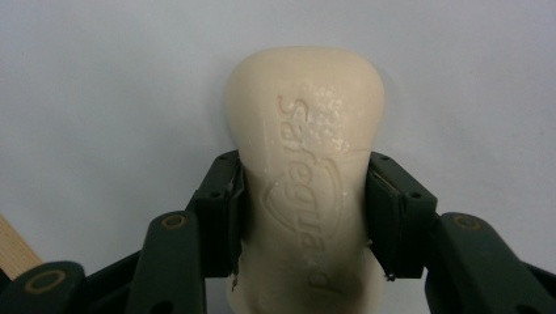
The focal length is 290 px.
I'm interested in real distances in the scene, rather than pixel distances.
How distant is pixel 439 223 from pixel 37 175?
14.2 centimetres

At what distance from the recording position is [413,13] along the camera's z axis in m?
0.113

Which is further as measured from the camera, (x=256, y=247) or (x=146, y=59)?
(x=146, y=59)

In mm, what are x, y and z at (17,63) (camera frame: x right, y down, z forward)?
(-101, -36, 110)

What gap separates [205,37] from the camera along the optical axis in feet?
0.367

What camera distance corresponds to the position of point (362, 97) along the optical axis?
8.2 centimetres

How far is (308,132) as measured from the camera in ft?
0.257

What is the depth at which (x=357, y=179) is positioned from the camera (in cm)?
8.3

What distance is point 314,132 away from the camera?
78mm

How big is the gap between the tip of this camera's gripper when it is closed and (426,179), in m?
0.053

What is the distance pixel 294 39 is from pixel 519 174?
0.355ft

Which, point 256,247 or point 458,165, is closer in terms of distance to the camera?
point 256,247

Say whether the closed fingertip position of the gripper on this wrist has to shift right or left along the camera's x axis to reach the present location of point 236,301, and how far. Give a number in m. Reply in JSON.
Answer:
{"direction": "left", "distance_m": 0.022}

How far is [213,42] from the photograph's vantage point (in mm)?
112

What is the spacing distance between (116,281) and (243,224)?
3.6 cm

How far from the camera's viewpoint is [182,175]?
4.50 inches

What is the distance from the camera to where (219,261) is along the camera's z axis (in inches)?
2.88

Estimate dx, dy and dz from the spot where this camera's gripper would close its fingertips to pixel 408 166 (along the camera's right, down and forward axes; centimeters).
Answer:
(4.5, -0.2, 0.4)

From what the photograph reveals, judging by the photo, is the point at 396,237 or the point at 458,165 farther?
the point at 458,165

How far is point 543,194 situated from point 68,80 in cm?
19.8

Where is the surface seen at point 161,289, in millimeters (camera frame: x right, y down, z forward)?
(-20, 23, 49)

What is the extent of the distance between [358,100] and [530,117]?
8.7 cm

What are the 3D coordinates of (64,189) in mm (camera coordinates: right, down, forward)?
(-85, 13, 113)

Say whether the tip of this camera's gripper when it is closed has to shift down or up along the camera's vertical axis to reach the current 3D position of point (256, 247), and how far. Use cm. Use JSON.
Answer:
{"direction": "down", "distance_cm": 2.0}
